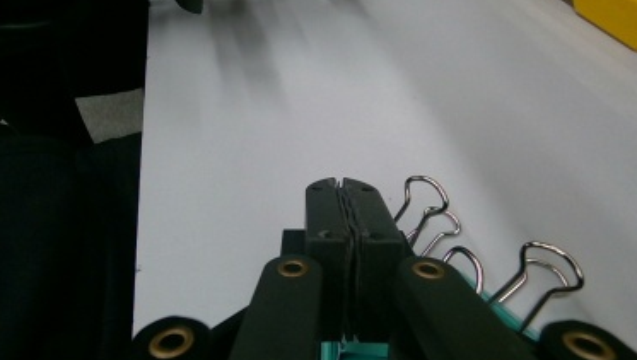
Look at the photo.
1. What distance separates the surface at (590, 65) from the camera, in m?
Approximately 0.216 metres
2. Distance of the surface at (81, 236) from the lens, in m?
Approximately 0.257 metres
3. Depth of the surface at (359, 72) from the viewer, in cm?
Approximately 24.7 centimetres
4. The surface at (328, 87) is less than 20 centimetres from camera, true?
No
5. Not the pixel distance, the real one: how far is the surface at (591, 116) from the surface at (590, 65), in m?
Approximately 0.042 metres
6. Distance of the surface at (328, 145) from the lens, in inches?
Approximately 8.3 inches
